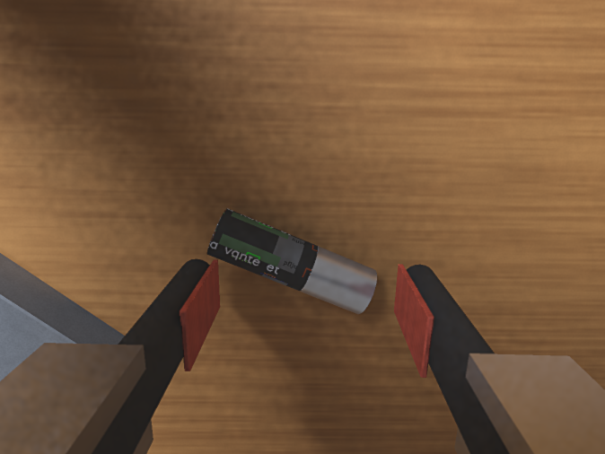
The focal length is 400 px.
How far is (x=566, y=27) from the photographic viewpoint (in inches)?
6.01

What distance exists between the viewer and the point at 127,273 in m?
0.184

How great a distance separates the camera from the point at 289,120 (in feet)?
0.536

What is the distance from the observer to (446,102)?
161 mm

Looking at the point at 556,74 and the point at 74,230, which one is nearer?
the point at 556,74

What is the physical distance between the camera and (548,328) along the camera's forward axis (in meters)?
0.192

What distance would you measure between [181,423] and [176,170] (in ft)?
0.440

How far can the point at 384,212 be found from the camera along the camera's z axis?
6.89 inches

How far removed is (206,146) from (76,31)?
64 mm

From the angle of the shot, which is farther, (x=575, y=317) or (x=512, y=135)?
(x=575, y=317)

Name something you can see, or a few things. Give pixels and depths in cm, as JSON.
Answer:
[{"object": "battery", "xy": [293, 262], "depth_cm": 16.0}]

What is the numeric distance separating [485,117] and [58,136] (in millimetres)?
176

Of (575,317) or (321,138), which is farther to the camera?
(575,317)

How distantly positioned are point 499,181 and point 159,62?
0.490 ft

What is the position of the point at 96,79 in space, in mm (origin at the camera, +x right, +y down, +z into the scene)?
(-82, -59, 159)

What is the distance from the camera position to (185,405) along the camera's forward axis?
0.676 feet

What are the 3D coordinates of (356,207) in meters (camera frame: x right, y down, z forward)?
(0.024, -0.009, 0.174)

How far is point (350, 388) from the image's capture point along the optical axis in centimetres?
20.3
